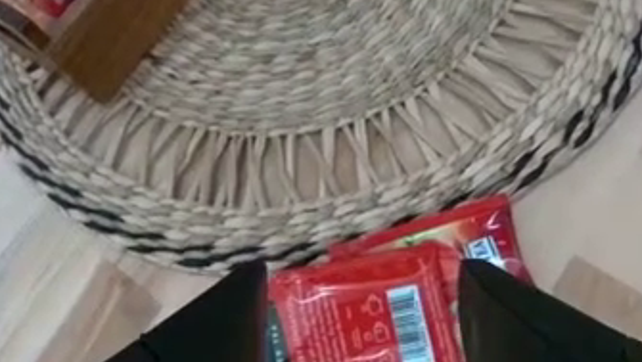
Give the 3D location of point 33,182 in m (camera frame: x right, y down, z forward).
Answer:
(-0.144, 0.001, 0.307)

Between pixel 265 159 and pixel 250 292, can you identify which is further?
pixel 265 159

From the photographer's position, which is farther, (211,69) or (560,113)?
(211,69)

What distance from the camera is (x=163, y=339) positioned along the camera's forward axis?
74mm

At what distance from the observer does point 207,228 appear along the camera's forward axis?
277 millimetres

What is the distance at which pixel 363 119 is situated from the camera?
28.2 cm

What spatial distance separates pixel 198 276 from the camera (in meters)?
0.275

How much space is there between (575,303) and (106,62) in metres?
0.237

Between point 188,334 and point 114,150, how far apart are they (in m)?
0.245

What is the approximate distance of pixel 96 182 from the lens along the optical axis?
298mm

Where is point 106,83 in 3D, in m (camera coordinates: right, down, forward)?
(-0.107, -0.049, 0.307)

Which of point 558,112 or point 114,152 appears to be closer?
point 558,112

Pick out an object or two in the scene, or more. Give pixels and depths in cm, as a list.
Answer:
- red sachet (355,349): 23.9 cm

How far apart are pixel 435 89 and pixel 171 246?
13.9 centimetres

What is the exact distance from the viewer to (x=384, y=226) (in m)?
0.262

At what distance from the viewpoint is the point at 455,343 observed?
23.6cm

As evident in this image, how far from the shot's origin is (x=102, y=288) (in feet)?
0.924

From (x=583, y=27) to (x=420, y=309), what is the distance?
0.476 feet
